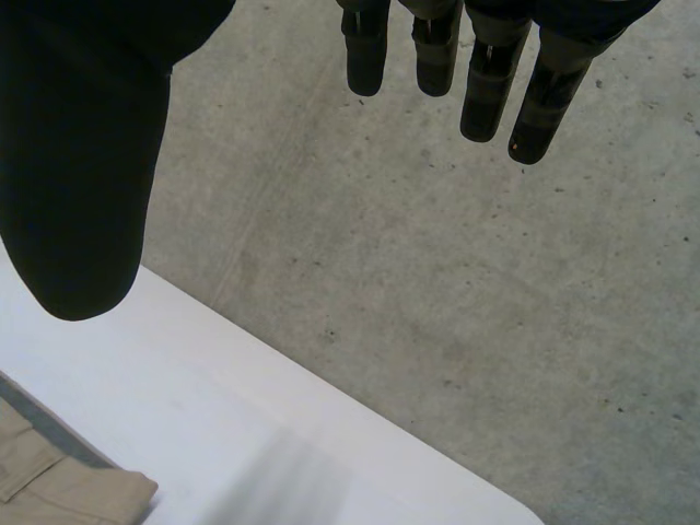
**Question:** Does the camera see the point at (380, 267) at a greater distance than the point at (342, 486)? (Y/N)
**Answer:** Y

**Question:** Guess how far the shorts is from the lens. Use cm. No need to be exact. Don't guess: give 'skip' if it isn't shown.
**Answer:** 31 centimeters

